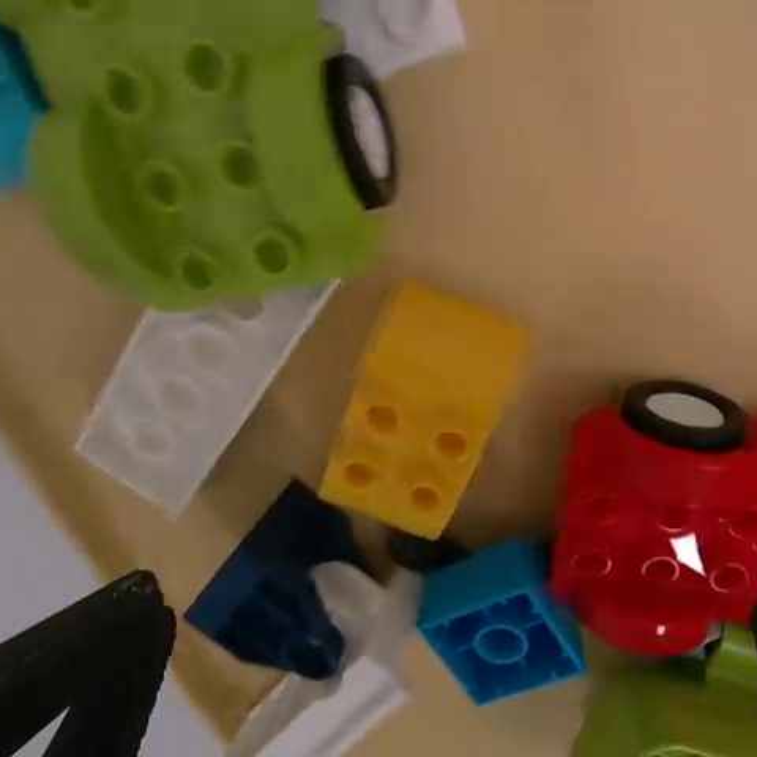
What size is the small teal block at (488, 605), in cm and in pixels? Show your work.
True span ≈ 3.7 cm
Edge pixels: (466, 558), (528, 691)
Span in the image = √((528 − 466)² + (691 − 558)²) = 147 px
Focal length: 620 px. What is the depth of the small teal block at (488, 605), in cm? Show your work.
Depth = focal length × true span ÷ span in the image = 620 × 3.7 ÷ 147 = 15.6 cm
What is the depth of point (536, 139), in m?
0.130
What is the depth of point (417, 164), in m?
0.134
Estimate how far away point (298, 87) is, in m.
0.097
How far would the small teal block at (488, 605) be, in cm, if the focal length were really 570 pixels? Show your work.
Depth = focal length × true span ÷ span in the image = 570 × 3.7 ÷ 147 = 14.3 cm
